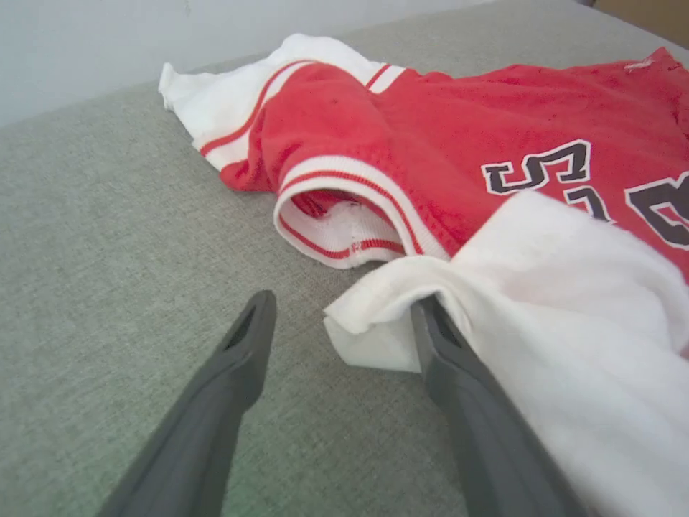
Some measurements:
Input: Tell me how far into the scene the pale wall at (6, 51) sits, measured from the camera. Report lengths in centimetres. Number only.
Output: 28.3
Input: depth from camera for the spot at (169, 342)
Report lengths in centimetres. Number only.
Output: 12.2
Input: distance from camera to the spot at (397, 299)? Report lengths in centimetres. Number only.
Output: 9.3
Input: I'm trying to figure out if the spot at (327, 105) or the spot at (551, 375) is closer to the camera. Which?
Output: spot at (551, 375)
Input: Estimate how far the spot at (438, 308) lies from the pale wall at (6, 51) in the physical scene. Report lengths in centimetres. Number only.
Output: 40.5
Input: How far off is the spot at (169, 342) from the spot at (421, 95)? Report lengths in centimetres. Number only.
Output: 18.6
